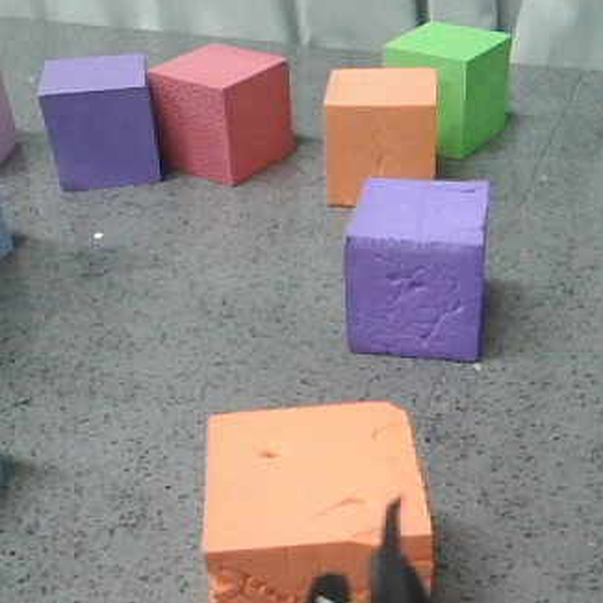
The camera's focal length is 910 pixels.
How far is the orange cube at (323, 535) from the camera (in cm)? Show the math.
Real size: about 6.2 cm
Opposite edges: (205, 553), (430, 519)
Apparent size = sqrt((430 - 205)^2 + (553 - 519)^2) = 228 px
Distance from the camera = focal length * real size / apparent size = 910 * 6.2 / 228 = 24.7 cm
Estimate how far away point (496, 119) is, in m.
0.602
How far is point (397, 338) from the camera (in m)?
0.408
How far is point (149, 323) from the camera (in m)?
0.442
